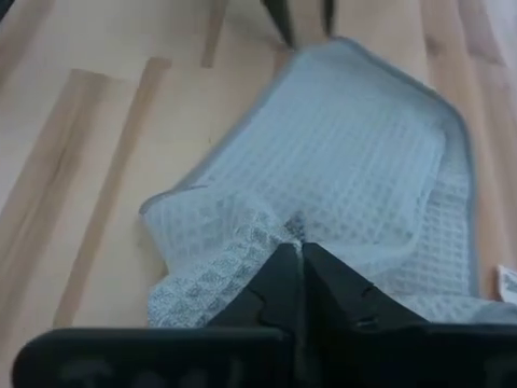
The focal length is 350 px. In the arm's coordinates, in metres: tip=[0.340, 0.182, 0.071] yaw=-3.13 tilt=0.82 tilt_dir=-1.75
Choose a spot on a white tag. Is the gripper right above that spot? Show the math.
White tag: pixel (514, 281)
Where the gripper would land: (248, 298)
Offset right in the picture ≈ 0.173 m
Offset up in the picture ≈ 0.017 m
Picture right, in the arm's axes = (cos(yaw), sin(yaw)) = (cos(-3.13), sin(-3.13)) = (-1.000, -0.012)
Picture up, in the arm's axes = (-sin(yaw), cos(yaw)) = (0.012, -1.000)
Move = offset right × picture right + offset up × picture up = 0.173 × (-1.000, -0.012) + 0.017 × (0.012, -1.000) = (-0.173, -0.019) m
Goal = tip + move = (0.340, 0.182) + (-0.173, -0.019) = (0.167, 0.163) m
Distance to move = √((-0.173)² + (-0.019)²) = 0.174 m
Lined up (within 0.02 m)? 0.174 ≥ 0.02, so no
